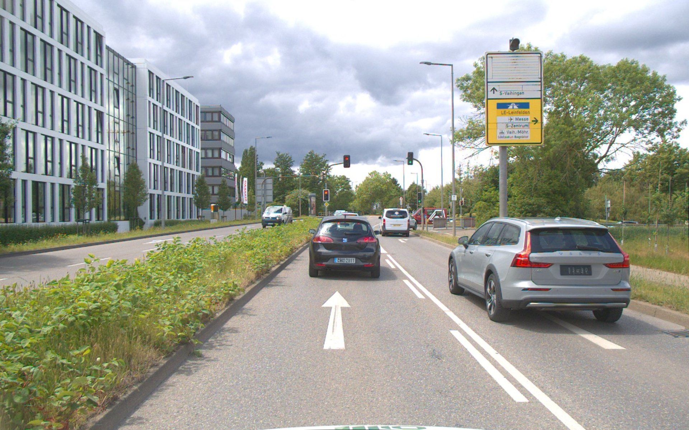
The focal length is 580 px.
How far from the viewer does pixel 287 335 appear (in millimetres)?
7263

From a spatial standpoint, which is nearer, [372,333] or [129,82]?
[372,333]

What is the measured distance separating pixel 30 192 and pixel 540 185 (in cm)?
3655

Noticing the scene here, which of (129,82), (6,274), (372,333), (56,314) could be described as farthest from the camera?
(129,82)

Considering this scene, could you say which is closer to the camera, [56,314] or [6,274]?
[56,314]

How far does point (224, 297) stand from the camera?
747 cm

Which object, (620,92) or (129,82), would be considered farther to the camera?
(129,82)

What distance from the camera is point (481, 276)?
946cm

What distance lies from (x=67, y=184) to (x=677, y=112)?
154 ft

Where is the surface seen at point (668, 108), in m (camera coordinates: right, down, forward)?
(20.52, -6.32, 37.31)

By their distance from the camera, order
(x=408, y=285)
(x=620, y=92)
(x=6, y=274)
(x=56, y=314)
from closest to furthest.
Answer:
(x=56, y=314)
(x=408, y=285)
(x=6, y=274)
(x=620, y=92)

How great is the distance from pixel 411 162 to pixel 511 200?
9.56m

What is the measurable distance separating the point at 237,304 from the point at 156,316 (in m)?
2.63

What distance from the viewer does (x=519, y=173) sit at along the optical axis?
40.1m

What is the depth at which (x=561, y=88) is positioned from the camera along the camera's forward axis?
36.9 m

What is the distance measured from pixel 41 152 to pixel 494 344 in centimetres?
4566

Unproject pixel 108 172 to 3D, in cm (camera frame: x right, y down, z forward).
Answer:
(-2363, -363, 5669)

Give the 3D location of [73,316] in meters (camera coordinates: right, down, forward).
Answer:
(-2.15, 0.78, 4.50)

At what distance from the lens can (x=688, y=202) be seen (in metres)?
30.0

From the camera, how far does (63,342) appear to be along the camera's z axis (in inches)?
177

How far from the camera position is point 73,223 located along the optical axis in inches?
1944

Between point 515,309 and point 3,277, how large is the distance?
40.9 feet

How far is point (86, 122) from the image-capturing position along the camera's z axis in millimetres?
52246
